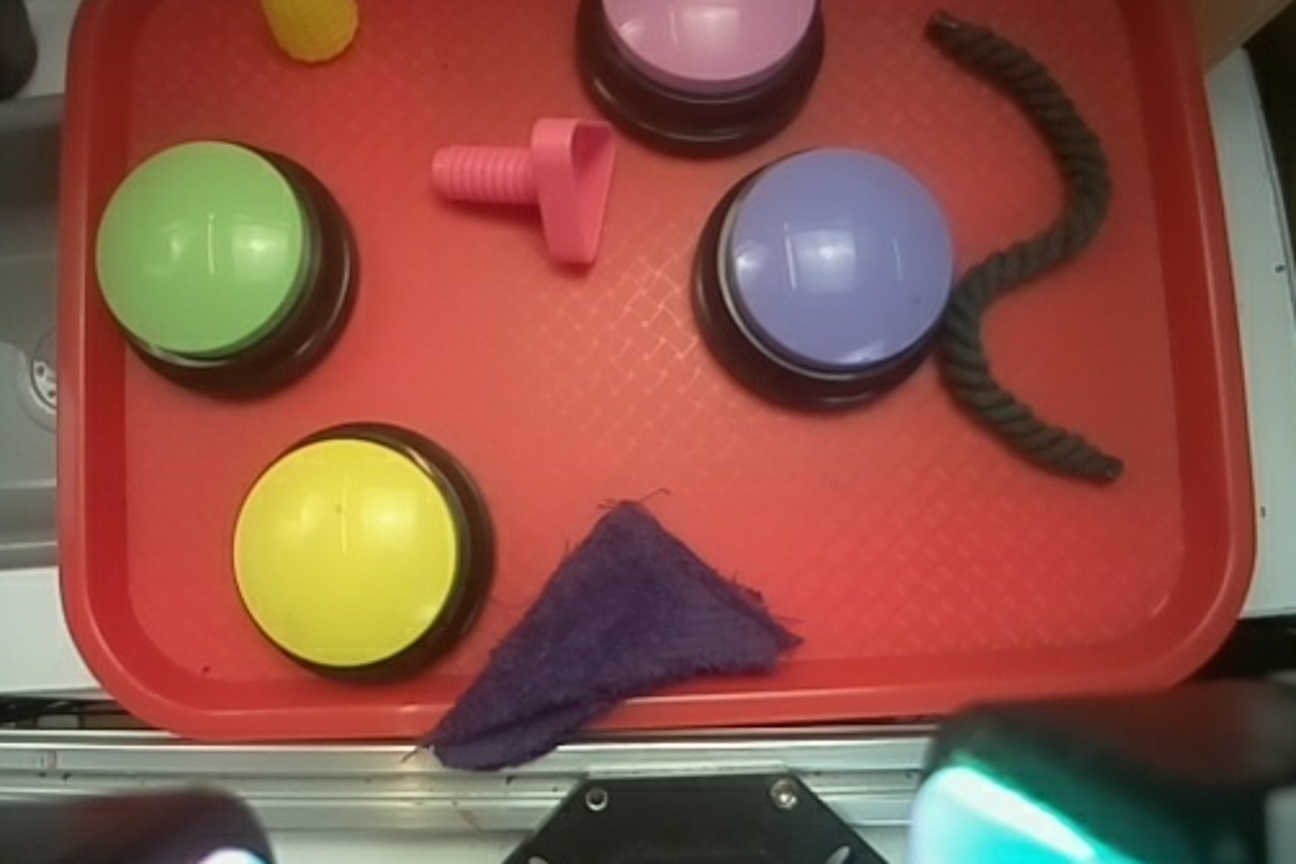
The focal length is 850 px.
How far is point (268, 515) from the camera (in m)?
0.27
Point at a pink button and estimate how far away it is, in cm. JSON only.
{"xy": [705, 9], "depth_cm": 26.7}
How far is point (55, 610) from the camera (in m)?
0.29
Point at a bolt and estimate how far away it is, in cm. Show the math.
Position in the image: (538, 176)
Edges: (434, 163), (608, 198)
Apparent size = √((608 - 434)² + (198 - 163)²) = 177 px
Actual size ≈ 6.0 cm
Distance = focal length × actual size / apparent size = 850 × 6.0 / 177 = 28.8 cm
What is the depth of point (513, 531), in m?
0.29
